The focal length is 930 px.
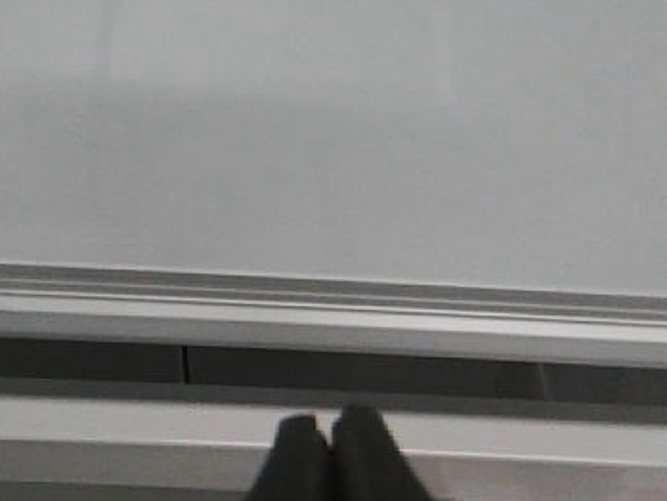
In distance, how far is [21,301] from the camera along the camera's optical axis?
0.228 m

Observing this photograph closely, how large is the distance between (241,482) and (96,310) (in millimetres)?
83

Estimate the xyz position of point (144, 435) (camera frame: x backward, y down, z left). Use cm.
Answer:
(-26.3, 5.1, 5.3)

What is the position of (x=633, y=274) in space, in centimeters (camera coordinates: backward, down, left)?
(-24.9, 0.6, -8.0)

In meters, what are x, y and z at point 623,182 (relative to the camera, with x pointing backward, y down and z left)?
(-0.233, -0.017, -0.072)

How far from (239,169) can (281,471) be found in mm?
130

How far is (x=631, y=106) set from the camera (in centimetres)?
21.6

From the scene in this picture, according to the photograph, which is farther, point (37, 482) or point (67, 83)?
point (37, 482)

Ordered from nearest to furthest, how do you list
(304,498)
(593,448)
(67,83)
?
(304,498) → (67,83) → (593,448)

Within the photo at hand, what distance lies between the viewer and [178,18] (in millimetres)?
195

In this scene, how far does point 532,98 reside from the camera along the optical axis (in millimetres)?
219

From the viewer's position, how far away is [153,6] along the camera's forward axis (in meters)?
0.193

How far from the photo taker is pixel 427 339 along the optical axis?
219 mm

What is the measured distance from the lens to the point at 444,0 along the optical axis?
0.203 meters

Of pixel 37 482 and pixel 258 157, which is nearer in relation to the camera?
pixel 258 157

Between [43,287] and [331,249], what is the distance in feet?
0.237

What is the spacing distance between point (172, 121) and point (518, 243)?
91 mm

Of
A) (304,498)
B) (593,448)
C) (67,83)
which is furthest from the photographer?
(593,448)

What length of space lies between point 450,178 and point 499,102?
0.021m

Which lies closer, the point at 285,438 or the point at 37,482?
the point at 285,438

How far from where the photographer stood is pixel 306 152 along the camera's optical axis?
0.706ft

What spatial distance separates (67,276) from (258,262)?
1.86 inches

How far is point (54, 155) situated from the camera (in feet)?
0.707
